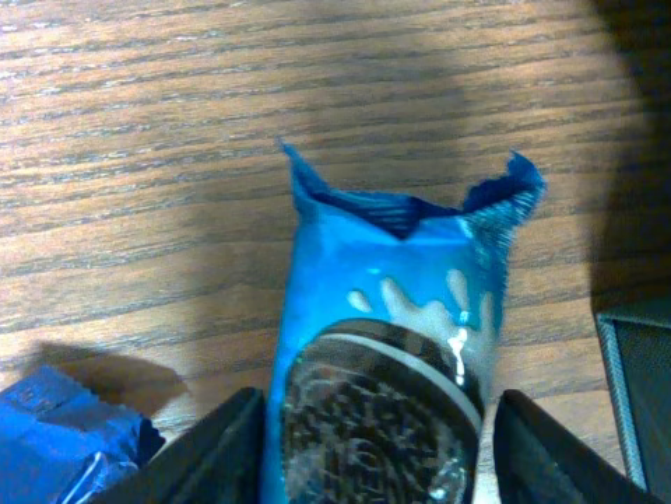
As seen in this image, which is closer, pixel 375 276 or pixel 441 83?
pixel 375 276

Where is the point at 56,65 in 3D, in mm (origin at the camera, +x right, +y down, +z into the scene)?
(-68, -46, 117)

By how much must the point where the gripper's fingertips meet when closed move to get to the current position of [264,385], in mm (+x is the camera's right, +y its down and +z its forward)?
(-25, -1, 19)

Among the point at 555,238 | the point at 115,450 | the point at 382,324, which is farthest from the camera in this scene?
the point at 555,238

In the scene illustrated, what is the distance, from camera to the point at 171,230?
115 millimetres

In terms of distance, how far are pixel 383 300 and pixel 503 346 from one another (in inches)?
2.33

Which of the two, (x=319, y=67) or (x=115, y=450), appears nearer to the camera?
(x=115, y=450)

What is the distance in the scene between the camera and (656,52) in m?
0.117

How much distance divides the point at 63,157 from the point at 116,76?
0.024m

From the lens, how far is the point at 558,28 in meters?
0.117

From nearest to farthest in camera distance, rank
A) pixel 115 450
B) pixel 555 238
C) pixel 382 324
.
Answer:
pixel 382 324 → pixel 115 450 → pixel 555 238

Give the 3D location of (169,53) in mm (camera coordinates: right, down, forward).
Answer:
(-41, -49, 117)

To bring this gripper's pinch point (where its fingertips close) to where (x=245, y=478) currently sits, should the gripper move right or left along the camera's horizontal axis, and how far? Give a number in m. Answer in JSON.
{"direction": "left", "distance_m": 0.023}

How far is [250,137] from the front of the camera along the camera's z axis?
0.381 feet

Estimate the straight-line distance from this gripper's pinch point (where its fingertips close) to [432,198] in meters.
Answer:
0.055

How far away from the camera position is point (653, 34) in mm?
117

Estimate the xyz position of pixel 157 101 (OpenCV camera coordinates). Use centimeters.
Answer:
(-4.4, -3.7, 11.6)

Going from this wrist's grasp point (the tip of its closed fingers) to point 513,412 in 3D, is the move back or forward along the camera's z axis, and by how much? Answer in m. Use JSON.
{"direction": "back", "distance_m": 0.021}

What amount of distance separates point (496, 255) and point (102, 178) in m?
0.095

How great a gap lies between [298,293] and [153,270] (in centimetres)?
5.3

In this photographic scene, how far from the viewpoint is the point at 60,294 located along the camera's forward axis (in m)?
0.115

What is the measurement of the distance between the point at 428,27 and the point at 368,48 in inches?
0.67

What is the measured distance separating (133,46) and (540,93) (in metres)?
0.105

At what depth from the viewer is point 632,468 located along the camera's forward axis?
0.112 m

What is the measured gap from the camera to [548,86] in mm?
117

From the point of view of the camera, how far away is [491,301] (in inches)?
2.88
